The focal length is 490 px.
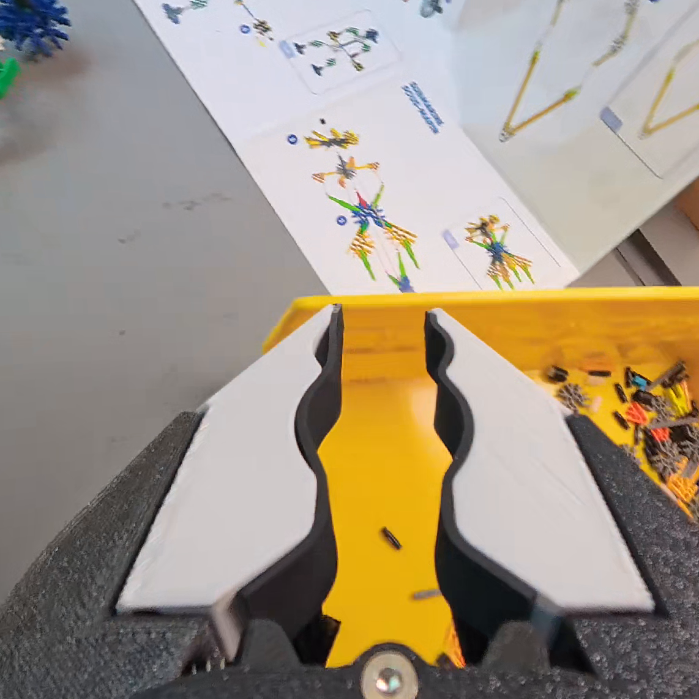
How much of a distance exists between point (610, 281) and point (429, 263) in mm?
132

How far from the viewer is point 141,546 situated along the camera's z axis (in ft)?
0.236

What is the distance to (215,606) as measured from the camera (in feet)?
0.208

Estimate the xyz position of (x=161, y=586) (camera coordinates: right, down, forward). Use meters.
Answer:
(-0.024, 0.032, 0.066)

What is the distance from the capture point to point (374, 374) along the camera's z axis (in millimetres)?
279

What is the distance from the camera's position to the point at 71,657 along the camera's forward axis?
2.33 inches

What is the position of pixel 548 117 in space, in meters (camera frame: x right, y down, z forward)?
(0.123, -0.140, 0.296)

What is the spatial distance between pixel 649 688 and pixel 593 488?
3.0 cm

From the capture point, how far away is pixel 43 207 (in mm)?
290

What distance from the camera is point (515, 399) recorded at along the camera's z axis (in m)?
0.097

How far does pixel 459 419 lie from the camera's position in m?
0.098

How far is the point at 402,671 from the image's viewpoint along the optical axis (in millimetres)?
52

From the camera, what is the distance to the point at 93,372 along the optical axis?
271mm

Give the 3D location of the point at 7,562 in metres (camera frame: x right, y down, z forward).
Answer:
(-0.159, 0.101, 0.243)
